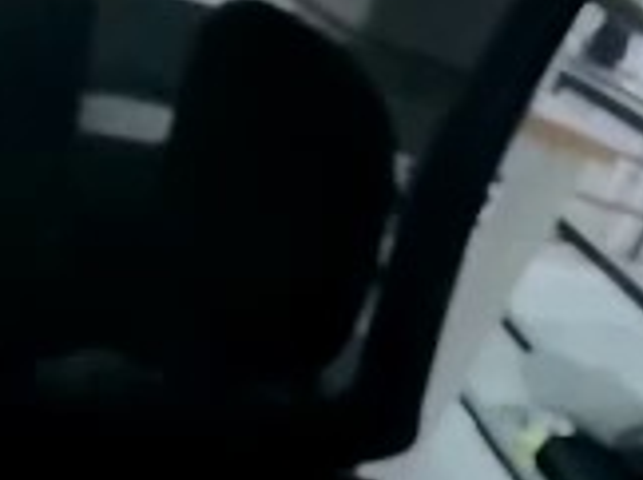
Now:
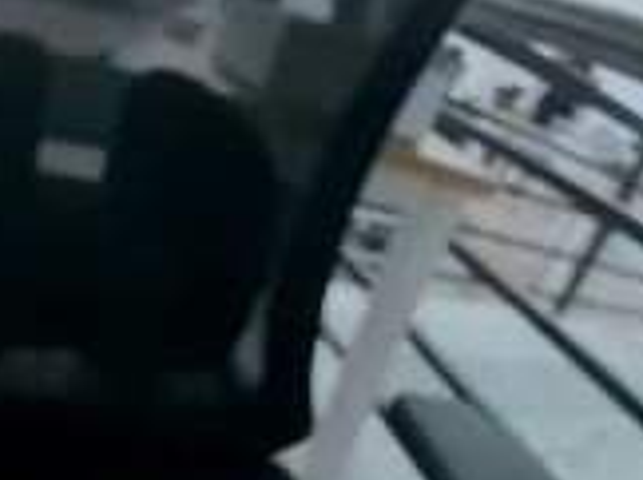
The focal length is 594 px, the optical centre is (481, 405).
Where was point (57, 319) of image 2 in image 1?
[113, 322]
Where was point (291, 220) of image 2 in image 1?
[407, 192]
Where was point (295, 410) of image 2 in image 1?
[403, 422]
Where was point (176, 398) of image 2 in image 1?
[263, 410]
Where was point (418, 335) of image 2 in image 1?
[503, 306]
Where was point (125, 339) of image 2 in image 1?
[198, 343]
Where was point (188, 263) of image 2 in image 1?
[280, 251]
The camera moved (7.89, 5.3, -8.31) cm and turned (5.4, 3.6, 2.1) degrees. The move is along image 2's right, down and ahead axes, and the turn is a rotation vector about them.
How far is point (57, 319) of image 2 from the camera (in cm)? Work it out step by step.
Same point in image 1: (113, 322)
Lens distortion: too large to triangulate
Depth by eye ~ 38.9 cm
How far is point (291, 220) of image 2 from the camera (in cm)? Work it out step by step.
Same point in image 1: (407, 192)
Lens distortion: too large to triangulate
Depth by eye ~ 45.2 cm
